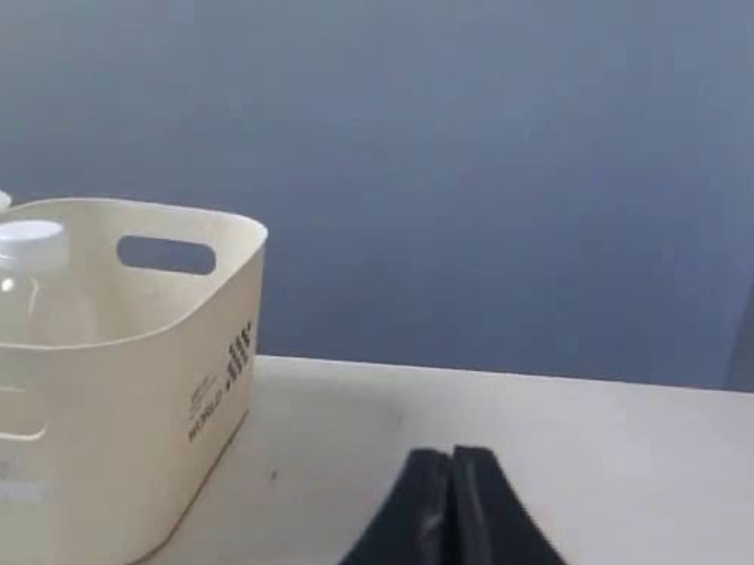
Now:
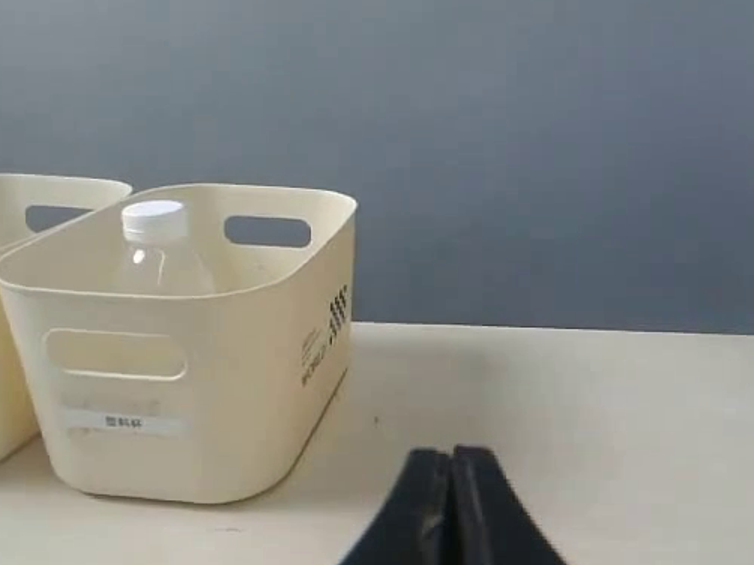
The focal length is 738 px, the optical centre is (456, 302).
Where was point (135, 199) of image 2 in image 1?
[7, 216]
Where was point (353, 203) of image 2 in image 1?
[264, 231]
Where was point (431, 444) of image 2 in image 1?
[334, 504]
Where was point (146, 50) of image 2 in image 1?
[42, 42]
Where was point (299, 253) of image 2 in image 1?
[200, 282]
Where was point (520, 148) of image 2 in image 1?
[447, 177]
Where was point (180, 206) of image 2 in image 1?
[61, 228]
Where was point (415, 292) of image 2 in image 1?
[329, 320]
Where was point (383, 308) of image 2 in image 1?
[294, 335]
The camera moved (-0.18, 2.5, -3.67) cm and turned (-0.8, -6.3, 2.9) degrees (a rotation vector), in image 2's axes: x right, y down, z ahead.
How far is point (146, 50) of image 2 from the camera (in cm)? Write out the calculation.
In image 1: (42, 42)
Lens distortion: small
With the camera's turn undone = (42, 42) rotated by (0.8, 6.3, -2.9) degrees = (129, 63)
Disparity in x = 129 − 146 = -17 px
Pixels from centre = 129 − 456 = -327 px
Depth = (focal length × move right − pixels from centre × move ahead) / disparity = (738 × (-0.18) − (-327) × (-3.67)) / (-17) = (-132.84 − 1200.09) / (-17) = -1332.93 / (-17) = 78.4 cm
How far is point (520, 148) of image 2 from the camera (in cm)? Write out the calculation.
In image 1: (447, 177)
Lens distortion: small
With the camera's turn undone = (447, 177) rotated by (0.8, 6.3, -2.9) degrees = (522, 164)
Disparity in y = 164 − 148 = 16 px
Pixels from centre = 164 − 302 = -138 px
Depth = (focal length × move down − pixels from centre × move ahead) / disparity = (738 × 2.5 − (-138) × (-3.67)) / 16 = (1845 − 506.46) / 16 = 1338.54 / 16 = 83.7 cm
